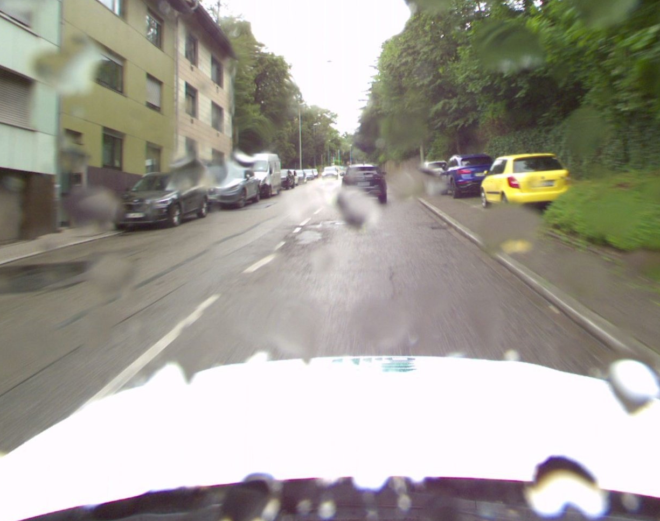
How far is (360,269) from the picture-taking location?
24.8ft

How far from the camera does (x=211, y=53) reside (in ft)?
94.0

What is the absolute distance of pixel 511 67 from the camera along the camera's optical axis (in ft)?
51.5

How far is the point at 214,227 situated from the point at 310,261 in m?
6.54

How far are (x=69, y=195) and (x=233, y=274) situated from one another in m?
11.1

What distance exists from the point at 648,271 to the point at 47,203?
14.6 meters

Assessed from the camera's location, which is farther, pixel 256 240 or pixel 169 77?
pixel 169 77

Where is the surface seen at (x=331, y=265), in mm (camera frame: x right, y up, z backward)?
(48, -37, -8009)

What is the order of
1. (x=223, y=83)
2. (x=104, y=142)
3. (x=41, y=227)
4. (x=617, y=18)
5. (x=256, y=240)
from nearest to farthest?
(x=617, y=18) < (x=256, y=240) < (x=41, y=227) < (x=104, y=142) < (x=223, y=83)

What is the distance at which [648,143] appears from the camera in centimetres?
1101

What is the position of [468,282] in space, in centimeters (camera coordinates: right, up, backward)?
(175, -25, -662)

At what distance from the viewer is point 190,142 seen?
1030 inches

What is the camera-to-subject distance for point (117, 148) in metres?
19.6

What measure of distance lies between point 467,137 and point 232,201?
1774 cm

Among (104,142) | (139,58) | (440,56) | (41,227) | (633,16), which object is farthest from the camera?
(440,56)

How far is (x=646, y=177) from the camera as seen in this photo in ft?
29.7

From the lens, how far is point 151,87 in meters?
21.3

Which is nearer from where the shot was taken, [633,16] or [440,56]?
[633,16]

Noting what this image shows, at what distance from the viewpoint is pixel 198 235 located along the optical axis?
41.2 feet

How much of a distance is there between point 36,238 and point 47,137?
9.01 ft

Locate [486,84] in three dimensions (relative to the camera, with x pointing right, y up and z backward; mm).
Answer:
(5965, 6554, -18689)

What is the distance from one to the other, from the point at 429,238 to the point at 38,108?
11072mm

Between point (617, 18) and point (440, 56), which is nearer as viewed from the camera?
point (617, 18)
